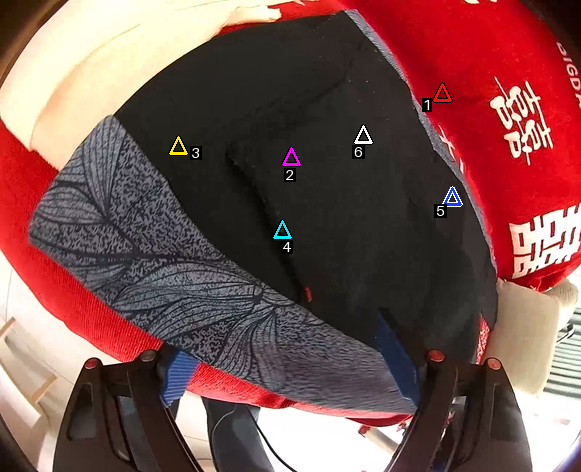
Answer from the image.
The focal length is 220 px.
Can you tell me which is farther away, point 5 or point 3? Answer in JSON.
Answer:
{"value": "point 5"}
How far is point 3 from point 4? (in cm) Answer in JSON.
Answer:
{"value_cm": 6.6}
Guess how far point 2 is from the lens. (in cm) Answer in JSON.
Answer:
{"value_cm": 11.6}
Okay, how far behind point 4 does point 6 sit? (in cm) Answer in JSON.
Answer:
{"value_cm": 3.6}
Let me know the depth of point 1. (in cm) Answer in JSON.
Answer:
{"value_cm": 25.5}
